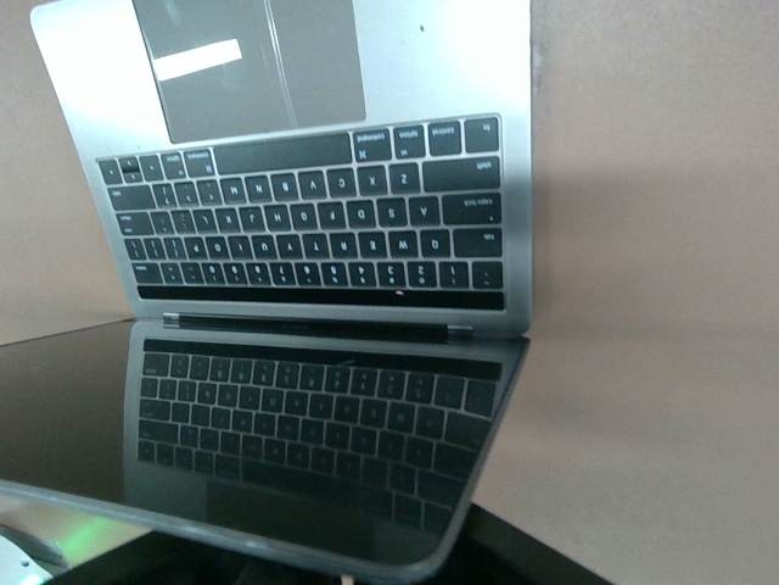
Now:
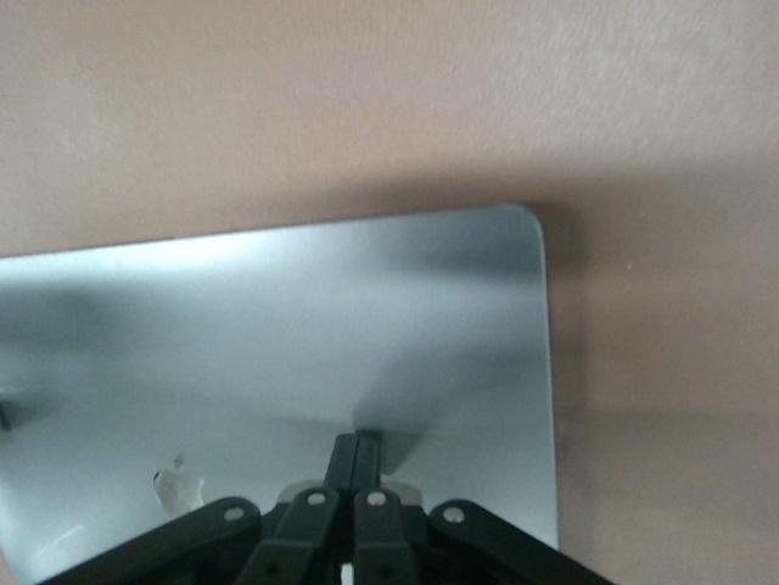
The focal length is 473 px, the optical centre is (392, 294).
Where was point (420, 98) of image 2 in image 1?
out of view
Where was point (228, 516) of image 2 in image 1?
on the gripper
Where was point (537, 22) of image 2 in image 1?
out of view
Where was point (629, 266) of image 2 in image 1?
out of view
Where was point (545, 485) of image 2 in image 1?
[522, 101]
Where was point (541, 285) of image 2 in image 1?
out of view
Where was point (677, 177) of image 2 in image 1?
out of view
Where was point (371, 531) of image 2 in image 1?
on the gripper
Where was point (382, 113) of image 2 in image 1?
out of view
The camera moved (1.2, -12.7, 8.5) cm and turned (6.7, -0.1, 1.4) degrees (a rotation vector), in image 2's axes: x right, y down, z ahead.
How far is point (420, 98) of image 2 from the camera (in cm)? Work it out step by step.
In image 1: out of view, so can't triangulate
Depth by eye ≈ 13.4 cm
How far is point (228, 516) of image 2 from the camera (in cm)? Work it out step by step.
In image 1: it moves with the camera, so can't triangulate
Depth by eye ≈ 10.8 cm
